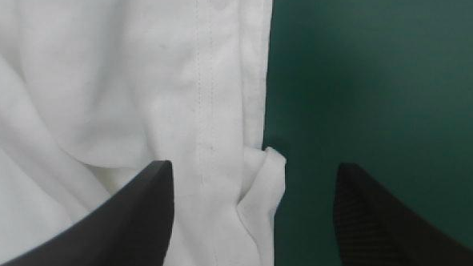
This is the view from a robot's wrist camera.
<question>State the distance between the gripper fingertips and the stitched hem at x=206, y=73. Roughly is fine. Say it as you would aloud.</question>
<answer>Eight centimetres.</answer>
